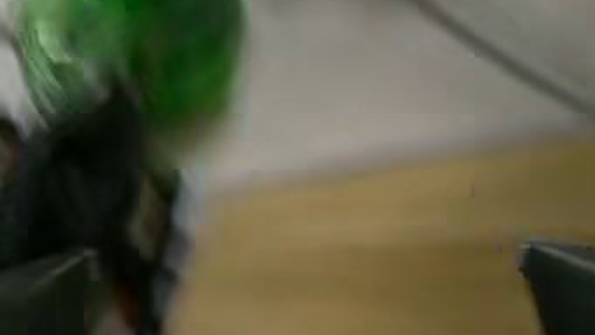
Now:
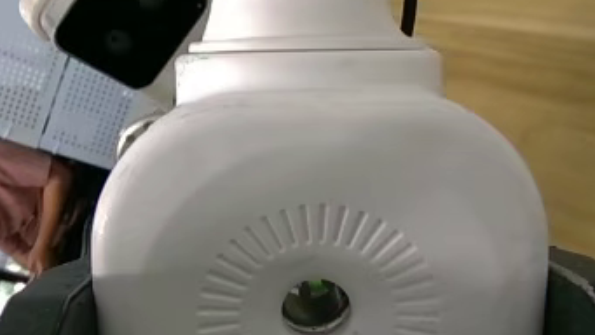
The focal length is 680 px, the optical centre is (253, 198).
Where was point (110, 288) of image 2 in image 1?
moved
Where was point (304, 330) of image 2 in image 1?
moved
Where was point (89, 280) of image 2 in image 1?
on the gripper
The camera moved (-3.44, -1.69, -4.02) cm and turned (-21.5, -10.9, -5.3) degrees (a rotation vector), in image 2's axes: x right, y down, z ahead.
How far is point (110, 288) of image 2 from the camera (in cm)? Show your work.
Match in image 1: it moved, so can't triangulate
Depth ~ 8.4 cm
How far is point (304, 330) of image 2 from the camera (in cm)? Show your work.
Match in image 1: it moved, so can't triangulate
Depth ~ 8.7 cm
